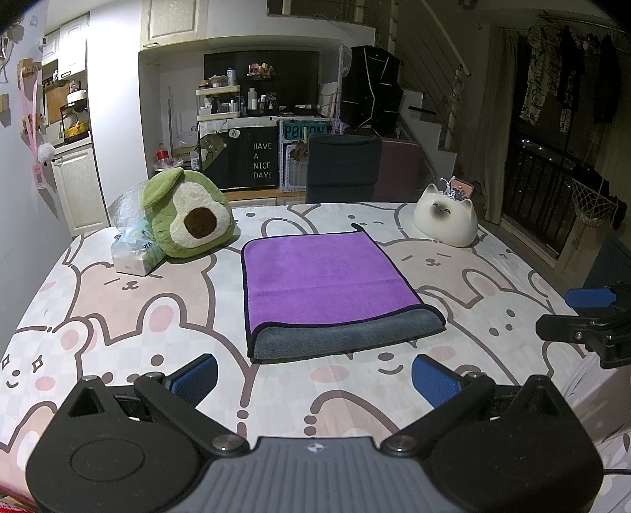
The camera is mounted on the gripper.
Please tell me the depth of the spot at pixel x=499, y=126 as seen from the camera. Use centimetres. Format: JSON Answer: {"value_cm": 227}
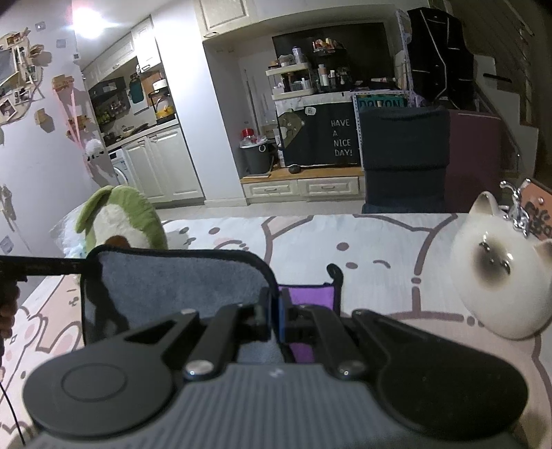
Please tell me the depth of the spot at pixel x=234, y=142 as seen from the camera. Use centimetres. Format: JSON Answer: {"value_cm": 206}
